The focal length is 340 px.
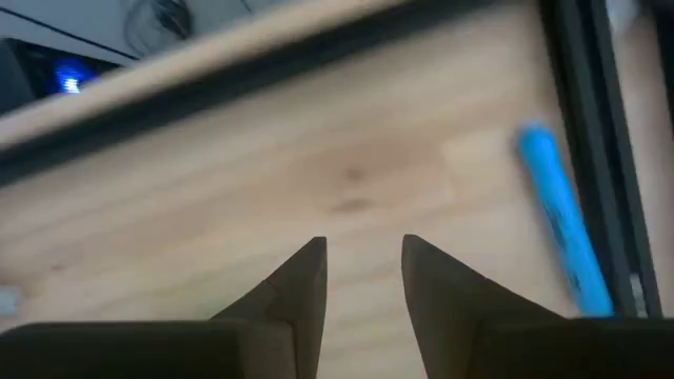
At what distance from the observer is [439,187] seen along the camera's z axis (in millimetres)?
213

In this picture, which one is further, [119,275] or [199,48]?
[119,275]

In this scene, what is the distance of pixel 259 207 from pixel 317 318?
157mm

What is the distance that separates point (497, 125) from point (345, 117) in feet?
0.300

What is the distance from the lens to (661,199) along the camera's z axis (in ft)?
0.646

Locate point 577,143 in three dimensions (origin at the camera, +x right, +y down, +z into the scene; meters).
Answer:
(0.138, -0.027, 0.191)

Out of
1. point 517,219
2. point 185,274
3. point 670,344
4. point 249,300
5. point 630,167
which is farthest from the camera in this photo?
point 185,274

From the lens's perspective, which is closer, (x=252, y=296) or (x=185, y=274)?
(x=252, y=296)

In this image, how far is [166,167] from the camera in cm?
22.1

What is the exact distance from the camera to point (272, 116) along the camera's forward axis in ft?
0.701

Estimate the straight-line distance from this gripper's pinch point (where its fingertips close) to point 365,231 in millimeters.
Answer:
113

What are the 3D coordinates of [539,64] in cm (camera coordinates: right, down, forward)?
(11.8, -7.3, 19.4)

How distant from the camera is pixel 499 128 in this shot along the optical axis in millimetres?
204

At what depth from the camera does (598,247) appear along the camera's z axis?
200 mm

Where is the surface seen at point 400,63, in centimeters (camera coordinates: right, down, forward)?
(4.0, -7.6, 20.3)

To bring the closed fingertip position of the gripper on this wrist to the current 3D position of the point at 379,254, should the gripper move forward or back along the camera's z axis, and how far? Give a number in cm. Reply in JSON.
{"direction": "forward", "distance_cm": 11.4}

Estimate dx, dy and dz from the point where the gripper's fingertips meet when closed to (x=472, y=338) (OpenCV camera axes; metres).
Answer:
(0.016, 0.009, -0.045)

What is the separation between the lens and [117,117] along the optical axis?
205 mm

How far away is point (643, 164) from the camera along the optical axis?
0.636 feet

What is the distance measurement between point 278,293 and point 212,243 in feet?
0.599

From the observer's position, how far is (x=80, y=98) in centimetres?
21.3

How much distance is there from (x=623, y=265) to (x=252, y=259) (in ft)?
0.744

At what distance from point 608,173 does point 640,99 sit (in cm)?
4.6

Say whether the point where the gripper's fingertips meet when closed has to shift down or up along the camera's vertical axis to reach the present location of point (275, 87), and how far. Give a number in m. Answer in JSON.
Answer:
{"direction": "up", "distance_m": 0.079}

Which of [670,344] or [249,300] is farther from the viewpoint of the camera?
[249,300]

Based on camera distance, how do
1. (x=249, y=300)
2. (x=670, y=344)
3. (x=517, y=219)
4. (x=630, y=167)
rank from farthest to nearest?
(x=517, y=219), (x=630, y=167), (x=249, y=300), (x=670, y=344)

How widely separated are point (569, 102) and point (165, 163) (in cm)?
24.4
